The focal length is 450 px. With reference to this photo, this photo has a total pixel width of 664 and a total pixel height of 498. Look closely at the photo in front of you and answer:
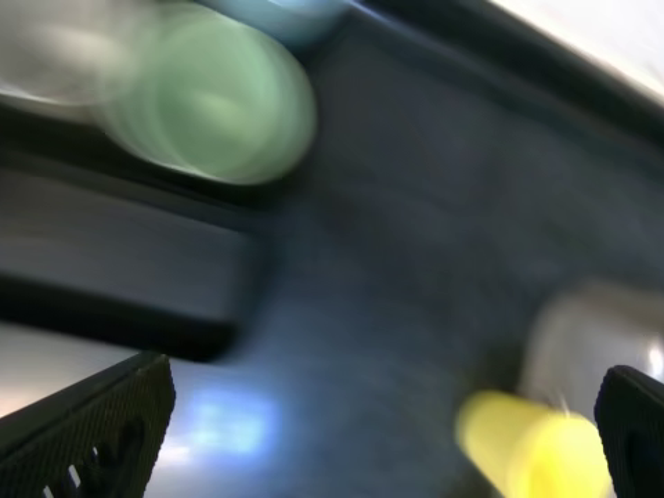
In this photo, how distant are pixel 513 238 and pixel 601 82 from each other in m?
0.15

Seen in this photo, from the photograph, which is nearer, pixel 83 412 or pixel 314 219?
pixel 83 412

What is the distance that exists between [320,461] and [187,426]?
0.310 ft

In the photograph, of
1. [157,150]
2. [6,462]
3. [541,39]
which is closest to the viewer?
[6,462]

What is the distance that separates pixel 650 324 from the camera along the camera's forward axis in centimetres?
42.9

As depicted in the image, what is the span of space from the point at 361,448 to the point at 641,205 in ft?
1.18

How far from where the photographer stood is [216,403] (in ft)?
0.96

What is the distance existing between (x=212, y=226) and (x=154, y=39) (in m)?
0.11

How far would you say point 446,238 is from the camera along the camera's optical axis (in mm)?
350

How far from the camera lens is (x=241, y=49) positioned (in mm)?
281

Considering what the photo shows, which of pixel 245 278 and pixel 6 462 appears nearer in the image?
pixel 6 462

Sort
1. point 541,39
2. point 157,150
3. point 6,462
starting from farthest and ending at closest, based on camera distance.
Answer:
1. point 541,39
2. point 157,150
3. point 6,462

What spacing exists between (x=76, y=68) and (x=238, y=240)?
0.13m

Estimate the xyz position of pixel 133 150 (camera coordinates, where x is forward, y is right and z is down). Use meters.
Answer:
(0.273, -0.117, -0.059)

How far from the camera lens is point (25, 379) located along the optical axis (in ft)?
0.85

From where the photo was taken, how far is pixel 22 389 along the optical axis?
0.26 m

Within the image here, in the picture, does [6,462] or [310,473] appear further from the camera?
[310,473]

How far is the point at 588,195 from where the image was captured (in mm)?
402

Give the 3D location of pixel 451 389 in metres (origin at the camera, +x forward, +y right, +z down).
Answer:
(0.349, 0.095, 0.112)

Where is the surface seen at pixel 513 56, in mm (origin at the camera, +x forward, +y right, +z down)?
(354, 148, -157)

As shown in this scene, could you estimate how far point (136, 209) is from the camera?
0.28 metres

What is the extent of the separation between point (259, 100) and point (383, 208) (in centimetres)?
11.5

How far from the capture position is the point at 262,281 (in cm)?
30.2
